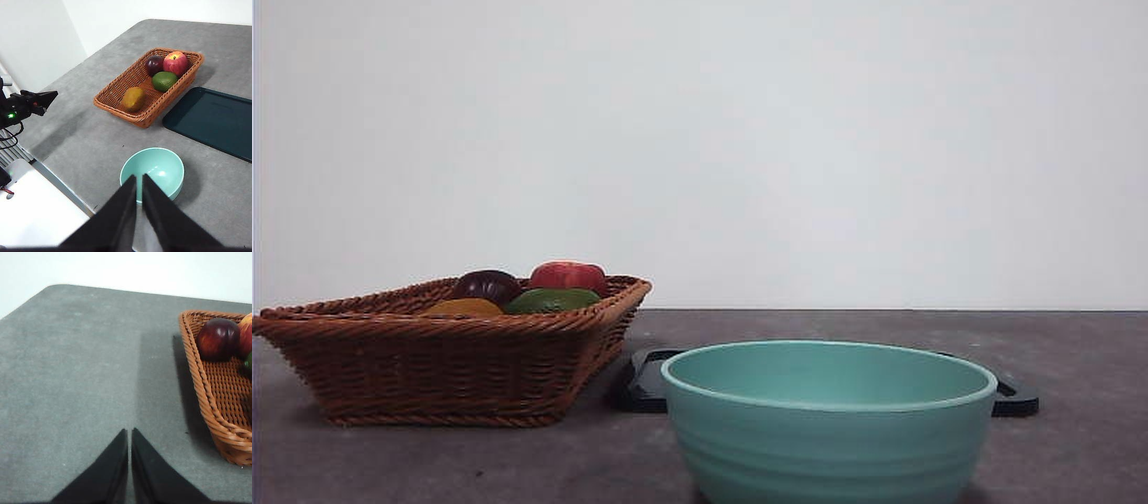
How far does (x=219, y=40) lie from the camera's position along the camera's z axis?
2.553 ft

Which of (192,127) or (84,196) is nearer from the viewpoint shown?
(84,196)

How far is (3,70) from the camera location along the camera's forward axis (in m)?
1.41

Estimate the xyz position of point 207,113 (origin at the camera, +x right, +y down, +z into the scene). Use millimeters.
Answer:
(195, -30, 561)

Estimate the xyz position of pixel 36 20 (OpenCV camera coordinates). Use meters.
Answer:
(-0.517, -0.618, 1.414)

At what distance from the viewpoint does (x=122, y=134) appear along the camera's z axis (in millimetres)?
607

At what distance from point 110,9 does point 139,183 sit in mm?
1057

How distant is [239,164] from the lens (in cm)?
44.9

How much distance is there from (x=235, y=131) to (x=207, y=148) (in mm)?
73

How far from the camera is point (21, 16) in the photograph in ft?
4.45

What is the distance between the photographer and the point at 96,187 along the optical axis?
0.52 meters

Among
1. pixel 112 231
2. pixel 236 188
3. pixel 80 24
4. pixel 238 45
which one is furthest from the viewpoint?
pixel 80 24

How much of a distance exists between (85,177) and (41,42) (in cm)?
120.6

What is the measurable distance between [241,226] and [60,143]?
0.47 meters

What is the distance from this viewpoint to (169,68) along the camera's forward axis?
2.103 feet

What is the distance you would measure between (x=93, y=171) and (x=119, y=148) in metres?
0.08

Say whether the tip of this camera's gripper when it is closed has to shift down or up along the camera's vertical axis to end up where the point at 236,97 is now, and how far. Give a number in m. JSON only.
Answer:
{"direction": "up", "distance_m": 0.099}

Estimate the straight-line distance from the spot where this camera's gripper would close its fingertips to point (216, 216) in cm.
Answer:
33.3

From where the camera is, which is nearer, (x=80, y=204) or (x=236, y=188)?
(x=236, y=188)

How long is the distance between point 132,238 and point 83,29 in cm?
160.4

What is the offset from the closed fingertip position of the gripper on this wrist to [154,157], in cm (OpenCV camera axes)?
(5.0, 3.3, 34.8)

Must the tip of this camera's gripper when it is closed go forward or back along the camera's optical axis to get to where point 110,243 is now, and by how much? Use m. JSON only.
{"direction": "back", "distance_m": 0.055}

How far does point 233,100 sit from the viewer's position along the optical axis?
56.3cm

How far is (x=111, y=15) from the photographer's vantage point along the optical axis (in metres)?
1.26

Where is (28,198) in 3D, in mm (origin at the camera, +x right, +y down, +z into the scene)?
(-221, 165, 552)

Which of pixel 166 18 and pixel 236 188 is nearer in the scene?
pixel 236 188

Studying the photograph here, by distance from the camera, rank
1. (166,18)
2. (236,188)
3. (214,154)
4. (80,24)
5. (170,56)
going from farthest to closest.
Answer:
(80,24) → (166,18) → (170,56) → (214,154) → (236,188)
